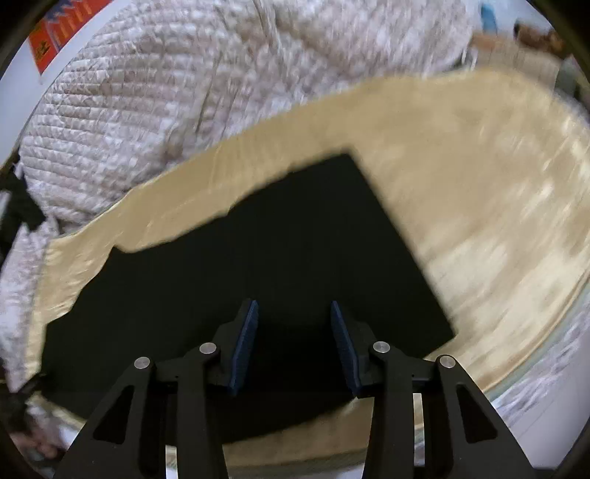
range to the surface at <369, 254> (cm)	13.9
the surface at <274, 111> ↔ the surface at <121, 176> distance (cm)	38.9
true distance the surface at <321, 219> to the surface at <274, 299> (cm)	6.5
the surface at <274, 111> distance to camera (cm)	42.4
3D distance between the surface at <369, 254> and the surface at <264, 226> (cm)	8.2
the surface at <264, 226> z distance from camera (cm)	17.5
camera proximity the surface at <321, 219> vs the surface at <121, 176>	surface at <321, 219>
